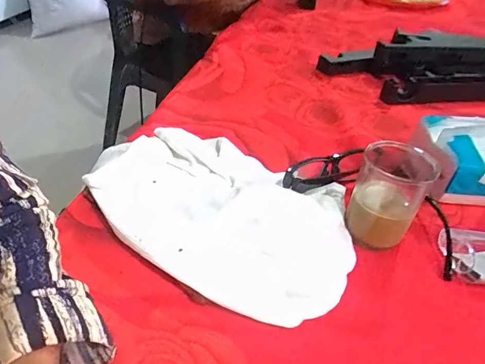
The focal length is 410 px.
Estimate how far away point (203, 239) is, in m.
0.344
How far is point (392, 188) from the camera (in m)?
0.320
